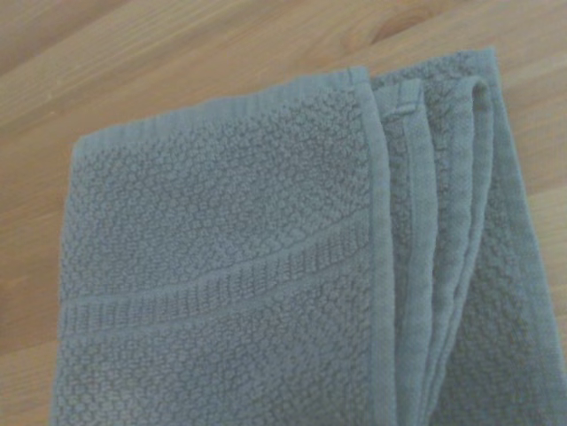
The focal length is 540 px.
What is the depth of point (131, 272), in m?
0.224
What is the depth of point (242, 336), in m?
0.198
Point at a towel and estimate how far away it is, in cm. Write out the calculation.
Pixel: (262, 314)
Opposite edges: (62, 240), (535, 237)
Apparent size = sqrt((535 - 62)^2 + (240 - 237)^2) = 473 px
Physical size ≈ 18.7 cm
Depth = focal length * physical size / apparent size = 540 * 18.7 / 473 = 21.3 cm
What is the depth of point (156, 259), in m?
0.222
